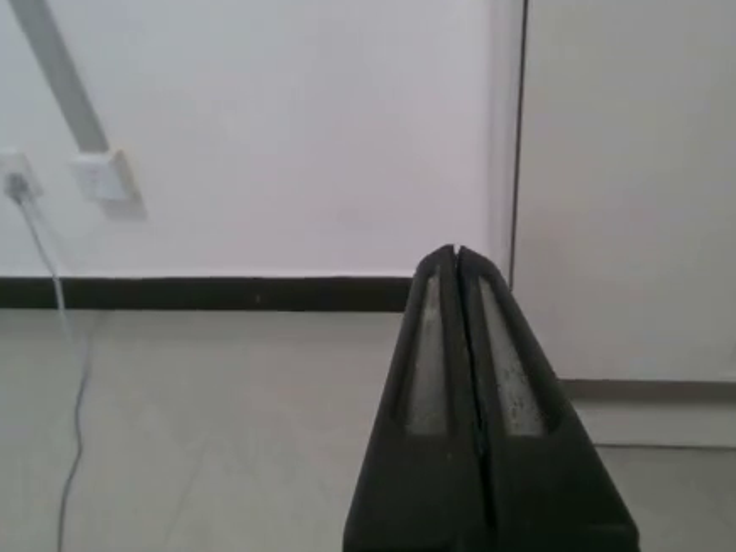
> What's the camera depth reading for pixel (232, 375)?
30.2 in
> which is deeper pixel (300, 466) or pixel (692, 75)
pixel (300, 466)
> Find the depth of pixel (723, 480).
22.7 in
